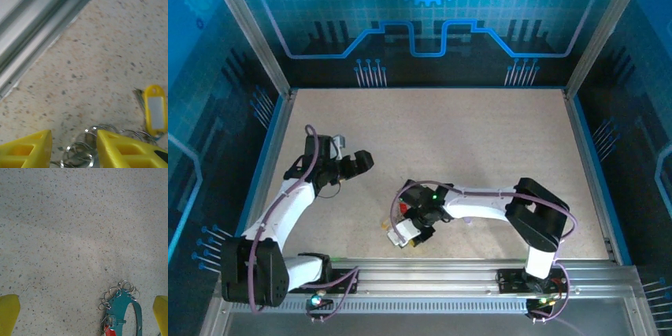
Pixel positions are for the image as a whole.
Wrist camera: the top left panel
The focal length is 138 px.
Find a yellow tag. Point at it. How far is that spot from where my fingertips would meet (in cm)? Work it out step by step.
Where the fingertips would meet: pixel (74, 136), depth: about 9.3 cm
Yellow tag: pixel (155, 110), depth: about 13.0 cm
Ahead = object depth - fingertip depth = 13.0 - 9.3 = 3.7 cm
Right of the fingertips: about 7.9 cm
Down from the fingertips: about -1.0 cm
Straight-line distance = sqrt(ahead^2 + right^2 + down^2) = sqrt(3.7^2 + 7.9^2 + (-1.0)^2) = 8.8 cm
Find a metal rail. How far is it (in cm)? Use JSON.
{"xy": [1, 52], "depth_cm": 11.2}
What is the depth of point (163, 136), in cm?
13.2
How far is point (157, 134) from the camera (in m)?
0.130
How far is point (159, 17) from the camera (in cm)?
13.4
